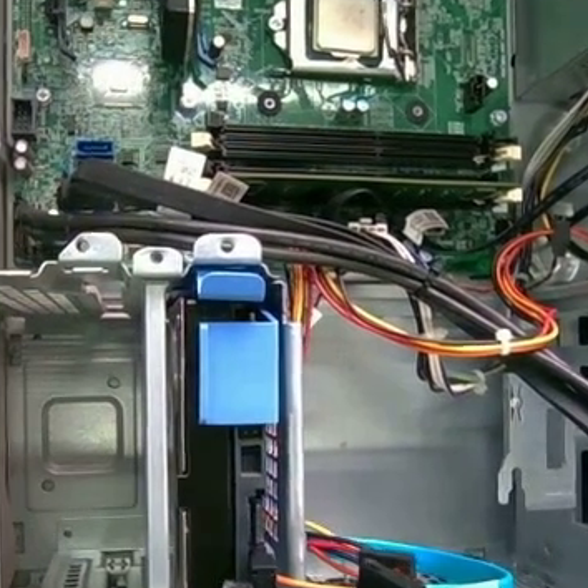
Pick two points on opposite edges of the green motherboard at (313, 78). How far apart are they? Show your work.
Actual size: about 24.5 cm
Edges: (10, 78), (507, 78)
Apparent size = 507 - 10 = 497 px
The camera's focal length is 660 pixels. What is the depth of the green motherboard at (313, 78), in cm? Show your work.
Depth = focal length * actual size / apparent size = 660 * 24.5 / 497 = 32.5 cm
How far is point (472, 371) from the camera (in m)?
0.307
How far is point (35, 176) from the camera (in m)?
0.296
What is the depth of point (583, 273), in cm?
30.2
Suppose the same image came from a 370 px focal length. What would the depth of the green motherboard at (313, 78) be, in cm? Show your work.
Depth = focal length * actual size / apparent size = 370 * 24.5 / 497 = 18.2 cm
